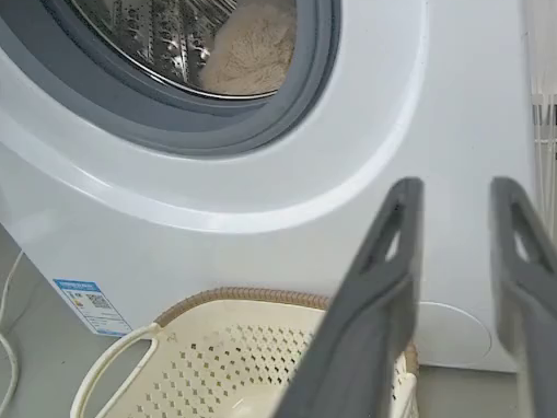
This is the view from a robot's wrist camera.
pixel (293, 269) camera depth (cm)	57
pixel (162, 285) behind pixel (452, 34) (depth) (cm)	36
pixel (234, 268)/pixel (419, 26) closer to camera	pixel (419, 26)
pixel (477, 409) range from camera (cm)	57
pixel (100, 164) distance from viewpoint (cm)	61
